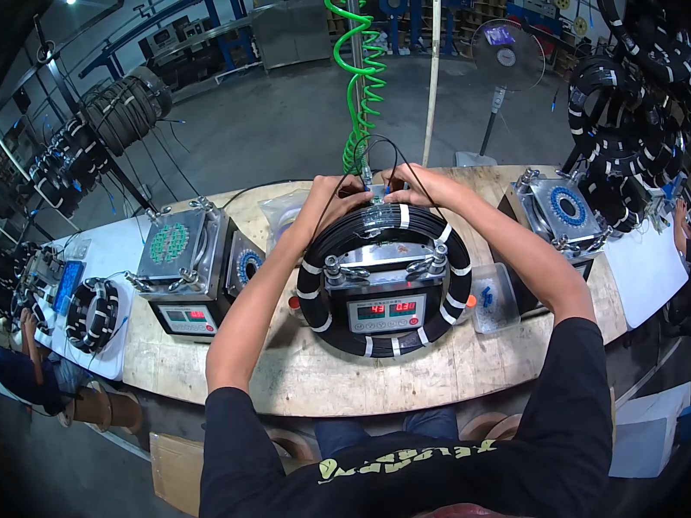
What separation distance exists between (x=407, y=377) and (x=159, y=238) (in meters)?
0.660

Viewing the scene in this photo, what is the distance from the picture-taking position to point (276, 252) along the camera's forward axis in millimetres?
393

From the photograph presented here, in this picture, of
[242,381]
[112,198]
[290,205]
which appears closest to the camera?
[242,381]

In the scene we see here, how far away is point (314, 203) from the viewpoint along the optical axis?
40.9cm

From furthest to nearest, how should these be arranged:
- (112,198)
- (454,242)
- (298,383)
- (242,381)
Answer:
(112,198) → (298,383) → (454,242) → (242,381)

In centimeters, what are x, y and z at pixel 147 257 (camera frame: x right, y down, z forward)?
(-44.5, 0.4, 47.5)

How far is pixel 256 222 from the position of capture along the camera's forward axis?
0.829m

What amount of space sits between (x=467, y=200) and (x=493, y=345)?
0.427 metres

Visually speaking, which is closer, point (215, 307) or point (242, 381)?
point (242, 381)

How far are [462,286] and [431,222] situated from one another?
0.139 meters

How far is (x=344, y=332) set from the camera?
518 millimetres

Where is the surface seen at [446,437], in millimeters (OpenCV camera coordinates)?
(253, 454, 521)

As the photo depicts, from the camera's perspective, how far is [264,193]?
88.3 centimetres

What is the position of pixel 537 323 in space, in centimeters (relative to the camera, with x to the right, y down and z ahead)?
(53.4, 19.0, 58.2)

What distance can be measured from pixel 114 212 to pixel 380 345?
4.302ft

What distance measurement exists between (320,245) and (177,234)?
1.100 feet

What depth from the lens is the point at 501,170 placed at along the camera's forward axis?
0.838 m

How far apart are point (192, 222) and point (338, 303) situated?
36.0 cm

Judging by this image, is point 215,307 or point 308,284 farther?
point 215,307

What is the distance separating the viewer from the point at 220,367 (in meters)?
0.319

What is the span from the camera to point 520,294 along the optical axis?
541 millimetres

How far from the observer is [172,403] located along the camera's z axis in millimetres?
1196
